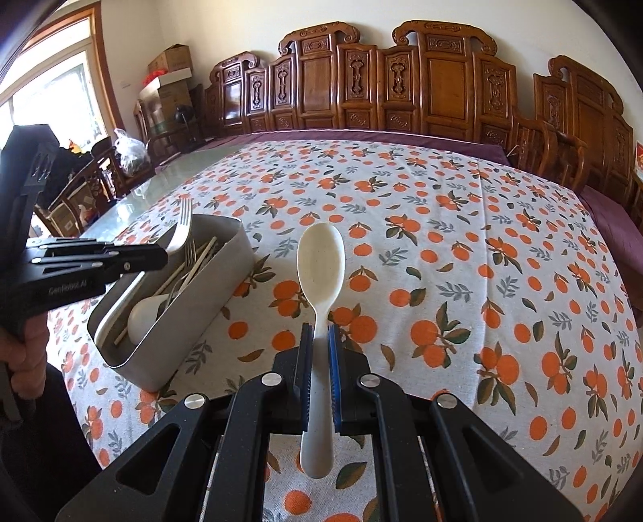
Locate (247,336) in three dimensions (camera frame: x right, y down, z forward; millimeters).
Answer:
(-67, 61, 217)

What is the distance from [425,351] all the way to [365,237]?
15.8cm

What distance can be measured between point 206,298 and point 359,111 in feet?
4.13

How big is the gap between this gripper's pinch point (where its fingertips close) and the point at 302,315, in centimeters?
9.9

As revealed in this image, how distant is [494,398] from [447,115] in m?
1.20

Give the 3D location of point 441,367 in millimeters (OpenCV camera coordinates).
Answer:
(96, 77, 170)

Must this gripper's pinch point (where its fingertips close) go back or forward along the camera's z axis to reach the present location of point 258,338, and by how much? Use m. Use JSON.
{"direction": "forward", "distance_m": 0.086}

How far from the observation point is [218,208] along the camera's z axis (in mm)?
417

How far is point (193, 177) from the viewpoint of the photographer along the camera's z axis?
599 millimetres

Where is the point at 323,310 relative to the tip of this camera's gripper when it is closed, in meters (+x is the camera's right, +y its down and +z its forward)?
(0.001, -0.014, 0.009)

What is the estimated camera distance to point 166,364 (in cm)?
18.3

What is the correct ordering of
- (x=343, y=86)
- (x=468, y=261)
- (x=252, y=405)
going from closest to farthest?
(x=252, y=405) < (x=468, y=261) < (x=343, y=86)

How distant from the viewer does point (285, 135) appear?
1216mm

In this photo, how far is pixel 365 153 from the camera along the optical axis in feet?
1.68

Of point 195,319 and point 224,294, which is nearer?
point 195,319

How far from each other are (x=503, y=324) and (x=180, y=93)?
2312 millimetres

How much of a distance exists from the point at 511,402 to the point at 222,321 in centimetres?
27.6

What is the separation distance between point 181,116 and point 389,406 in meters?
2.05

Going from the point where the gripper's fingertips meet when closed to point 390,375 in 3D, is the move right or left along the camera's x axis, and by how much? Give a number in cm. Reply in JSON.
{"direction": "right", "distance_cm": 5.3}

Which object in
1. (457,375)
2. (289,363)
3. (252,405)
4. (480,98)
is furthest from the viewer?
(480,98)

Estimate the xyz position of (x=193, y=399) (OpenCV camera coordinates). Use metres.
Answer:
(-0.041, 0.042, 0.064)

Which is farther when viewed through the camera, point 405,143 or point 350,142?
point 405,143

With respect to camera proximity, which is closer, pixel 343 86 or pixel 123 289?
pixel 123 289

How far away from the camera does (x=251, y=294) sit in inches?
10.04

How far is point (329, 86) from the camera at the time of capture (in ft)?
3.56

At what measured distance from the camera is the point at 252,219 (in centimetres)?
36.4

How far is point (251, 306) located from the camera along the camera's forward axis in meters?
0.24
